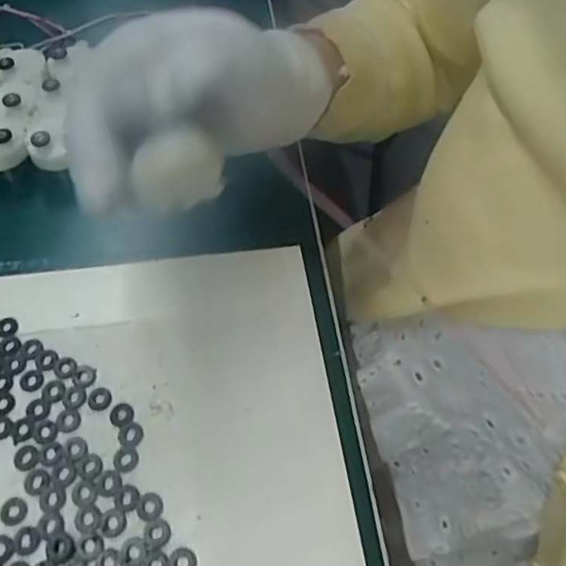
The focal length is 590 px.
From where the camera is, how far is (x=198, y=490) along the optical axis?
245mm

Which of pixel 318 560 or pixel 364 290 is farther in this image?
pixel 364 290

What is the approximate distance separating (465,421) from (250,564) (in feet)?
0.384

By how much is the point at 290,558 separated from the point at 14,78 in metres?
0.304

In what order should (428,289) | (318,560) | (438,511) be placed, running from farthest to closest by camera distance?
(438,511) → (428,289) → (318,560)

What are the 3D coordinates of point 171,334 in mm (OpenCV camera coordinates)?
(-55, 24, 281)

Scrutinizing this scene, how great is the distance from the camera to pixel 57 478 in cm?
24.5

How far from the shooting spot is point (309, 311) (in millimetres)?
288

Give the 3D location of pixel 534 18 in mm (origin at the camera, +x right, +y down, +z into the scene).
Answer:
(91, -97, 217)

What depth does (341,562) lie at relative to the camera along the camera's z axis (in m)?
0.235

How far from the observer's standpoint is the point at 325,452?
255 mm

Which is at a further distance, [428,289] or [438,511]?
[438,511]

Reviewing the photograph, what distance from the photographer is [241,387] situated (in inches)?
10.59

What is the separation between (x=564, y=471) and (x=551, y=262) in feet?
0.271

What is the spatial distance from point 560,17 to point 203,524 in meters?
0.229

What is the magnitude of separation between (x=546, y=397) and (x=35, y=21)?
399mm

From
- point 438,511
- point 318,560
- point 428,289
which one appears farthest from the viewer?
point 438,511

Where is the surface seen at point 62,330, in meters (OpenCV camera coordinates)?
(-0.109, 0.023, 0.282)

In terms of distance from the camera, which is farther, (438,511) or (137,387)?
(438,511)

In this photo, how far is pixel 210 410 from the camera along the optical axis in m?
0.262

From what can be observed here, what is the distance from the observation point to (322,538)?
23.9 centimetres

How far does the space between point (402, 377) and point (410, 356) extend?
0.042ft

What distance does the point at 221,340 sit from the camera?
0.919 feet
